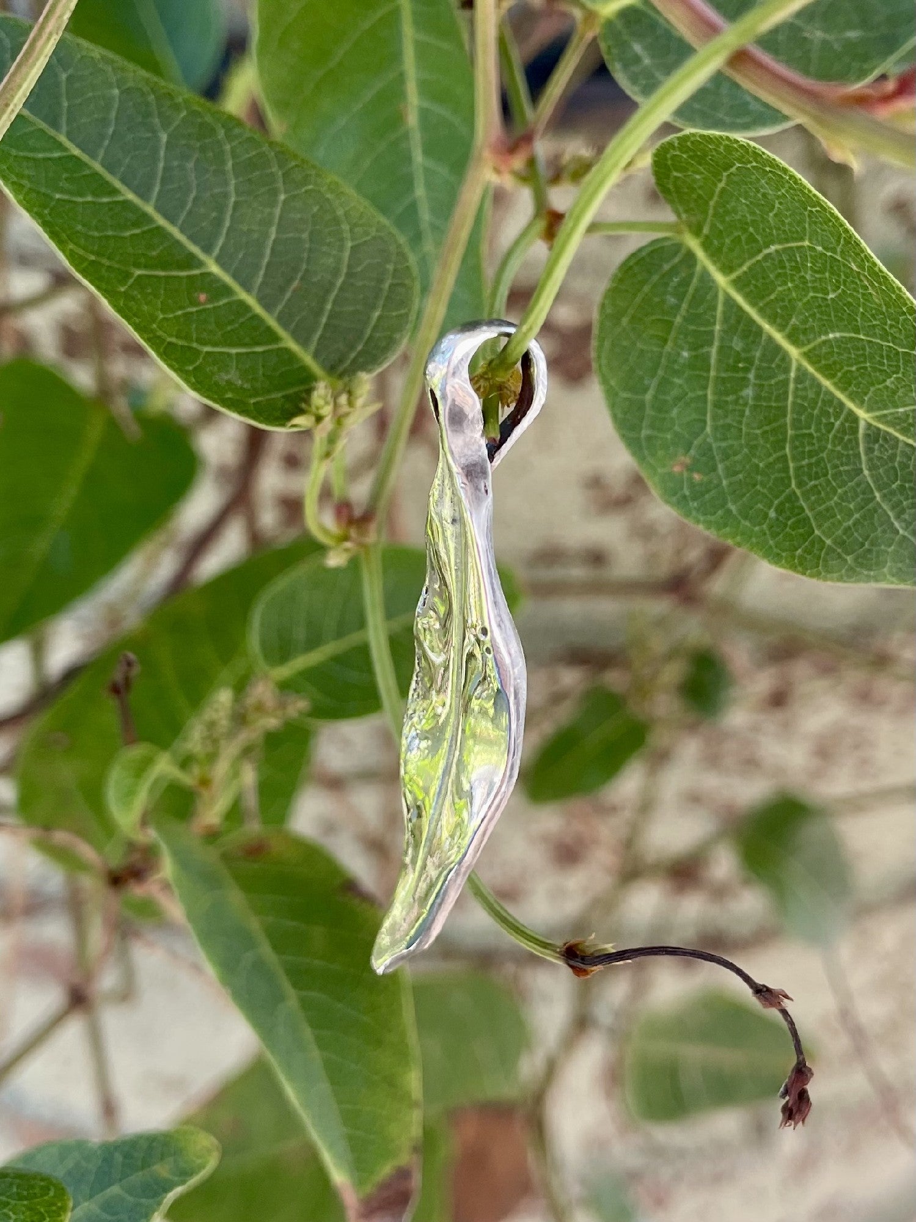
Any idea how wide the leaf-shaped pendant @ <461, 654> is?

Just about 0.8 cm.

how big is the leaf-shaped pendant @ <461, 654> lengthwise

4.8 cm or so.

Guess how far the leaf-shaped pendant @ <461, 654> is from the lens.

9.1 cm from the camera.

